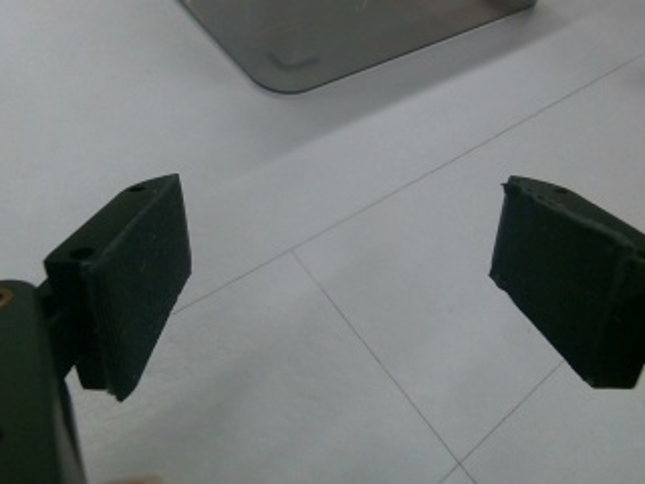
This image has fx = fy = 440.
Is the surface at (307, 150) in front of the surface at (583, 297), as seen from the camera?
[A] Yes [B] No
B
Is the surface at (406, 146) in front of the surface at (113, 172), as seen from the camera?
[A] No [B] Yes
A
Is the surface at (206, 196) in front of the surface at (587, 434), as seen from the camera?
[A] Yes [B] No
B
